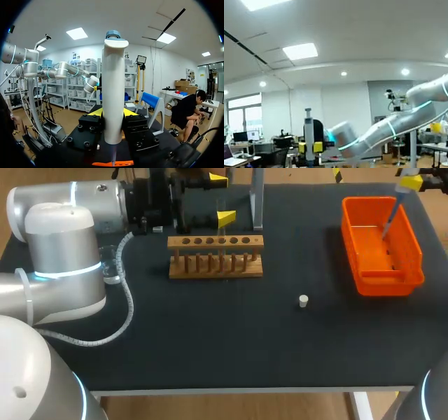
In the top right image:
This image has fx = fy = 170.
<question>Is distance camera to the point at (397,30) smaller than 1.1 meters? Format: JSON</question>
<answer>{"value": false}</answer>
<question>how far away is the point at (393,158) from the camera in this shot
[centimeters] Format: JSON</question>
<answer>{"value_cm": 420.8}</answer>
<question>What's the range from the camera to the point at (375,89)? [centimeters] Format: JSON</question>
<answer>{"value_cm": 555.1}</answer>
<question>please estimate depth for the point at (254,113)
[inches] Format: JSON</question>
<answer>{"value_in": 201.9}</answer>
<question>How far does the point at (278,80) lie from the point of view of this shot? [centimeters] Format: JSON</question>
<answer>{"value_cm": 452.7}</answer>
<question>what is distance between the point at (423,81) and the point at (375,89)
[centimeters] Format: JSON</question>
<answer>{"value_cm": 202.4}</answer>
